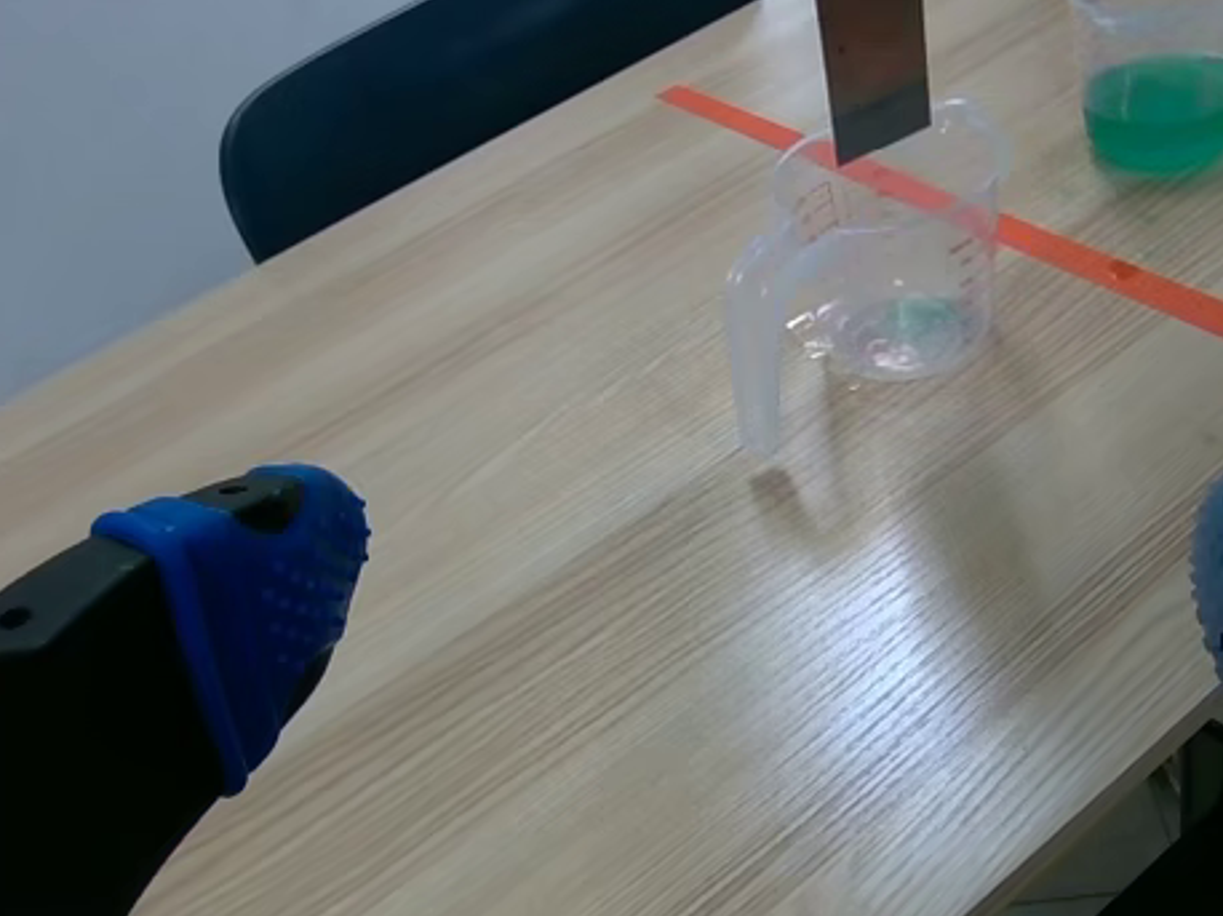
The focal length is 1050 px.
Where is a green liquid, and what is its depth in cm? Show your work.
Location: (1160, 113)
Edge pixels: (1168, 57), (1168, 172)
Size in pixels = 172 - 57 = 115 px
Actual size: about 5.3 cm
Distance = focal length * actual size / size in pixels = 1050 * 5.3 / 115 = 48.4 cm
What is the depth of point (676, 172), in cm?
63.0
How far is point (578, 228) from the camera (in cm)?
61.1
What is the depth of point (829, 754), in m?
0.33
